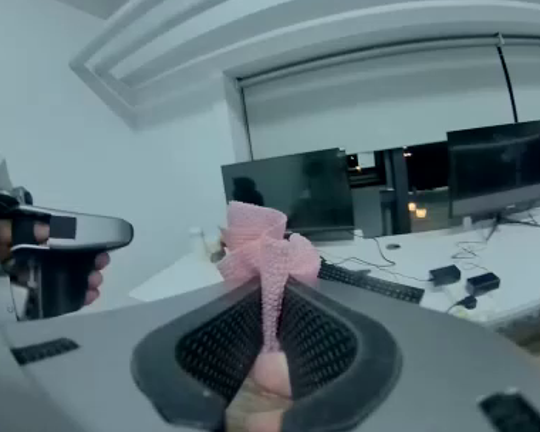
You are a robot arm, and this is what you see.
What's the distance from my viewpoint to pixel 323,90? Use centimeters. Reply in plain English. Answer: The z-distance from the camera to pixel 323,90 is 112.6 centimeters.
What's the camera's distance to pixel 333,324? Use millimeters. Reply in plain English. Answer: In camera coordinates, pixel 333,324 has a depth of 73 millimeters.
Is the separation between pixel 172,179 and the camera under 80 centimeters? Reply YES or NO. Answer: NO.
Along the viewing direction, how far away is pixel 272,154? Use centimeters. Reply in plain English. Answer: In this image, the depth of pixel 272,154 is roughly 133.5 centimeters.
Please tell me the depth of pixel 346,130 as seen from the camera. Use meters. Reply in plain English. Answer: Pixel 346,130 sits 1.147 meters from the camera.
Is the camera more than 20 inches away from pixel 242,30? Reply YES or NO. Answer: YES.
